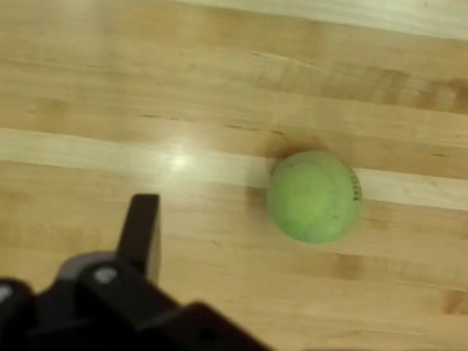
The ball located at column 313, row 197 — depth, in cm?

37.7 cm or so.

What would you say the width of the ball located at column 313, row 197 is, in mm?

I'd estimate 64 mm.

